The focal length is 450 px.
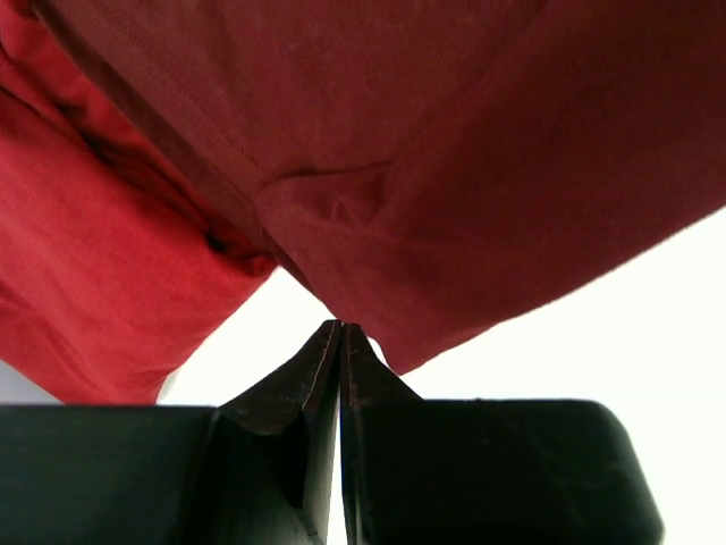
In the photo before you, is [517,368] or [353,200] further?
[517,368]

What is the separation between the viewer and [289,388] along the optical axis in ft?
0.28

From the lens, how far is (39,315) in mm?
301

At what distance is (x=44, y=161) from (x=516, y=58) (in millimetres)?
176

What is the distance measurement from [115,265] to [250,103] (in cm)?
9.3

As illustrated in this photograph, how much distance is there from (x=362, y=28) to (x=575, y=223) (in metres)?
0.09

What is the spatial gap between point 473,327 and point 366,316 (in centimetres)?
4.3

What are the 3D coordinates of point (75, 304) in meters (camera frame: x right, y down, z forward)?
(-0.149, 0.013, 0.231)

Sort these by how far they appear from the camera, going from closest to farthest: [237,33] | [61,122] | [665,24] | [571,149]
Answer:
1. [665,24]
2. [571,149]
3. [237,33]
4. [61,122]

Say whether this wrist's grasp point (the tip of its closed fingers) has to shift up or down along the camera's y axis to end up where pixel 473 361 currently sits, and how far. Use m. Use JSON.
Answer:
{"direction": "down", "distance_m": 0.022}

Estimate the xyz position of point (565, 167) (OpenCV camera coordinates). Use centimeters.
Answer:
(6.4, -3.5, 13.6)

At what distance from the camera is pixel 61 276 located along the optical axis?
0.22 metres

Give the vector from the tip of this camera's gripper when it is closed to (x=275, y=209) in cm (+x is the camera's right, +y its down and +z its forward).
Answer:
(-2.7, -4.5, 2.6)

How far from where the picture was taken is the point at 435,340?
0.596 feet

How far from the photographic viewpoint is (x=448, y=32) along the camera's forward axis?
12.8 centimetres

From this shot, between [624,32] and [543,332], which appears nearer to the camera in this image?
[624,32]

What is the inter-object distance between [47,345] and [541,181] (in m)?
0.34

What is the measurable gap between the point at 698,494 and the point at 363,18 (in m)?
0.25

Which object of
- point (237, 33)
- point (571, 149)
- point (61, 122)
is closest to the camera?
point (571, 149)

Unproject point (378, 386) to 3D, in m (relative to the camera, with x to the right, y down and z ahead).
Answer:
(0.004, 0.021, 0.088)

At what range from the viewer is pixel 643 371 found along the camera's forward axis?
178 mm

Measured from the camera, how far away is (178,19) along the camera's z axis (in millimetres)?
161

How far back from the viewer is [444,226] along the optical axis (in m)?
0.16

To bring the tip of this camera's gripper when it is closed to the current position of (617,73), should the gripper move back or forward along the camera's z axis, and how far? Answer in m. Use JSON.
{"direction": "back", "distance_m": 0.030}

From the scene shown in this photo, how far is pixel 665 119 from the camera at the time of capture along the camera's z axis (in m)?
0.12

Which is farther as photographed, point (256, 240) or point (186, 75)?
point (256, 240)

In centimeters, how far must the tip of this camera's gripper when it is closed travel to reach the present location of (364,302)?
3.5
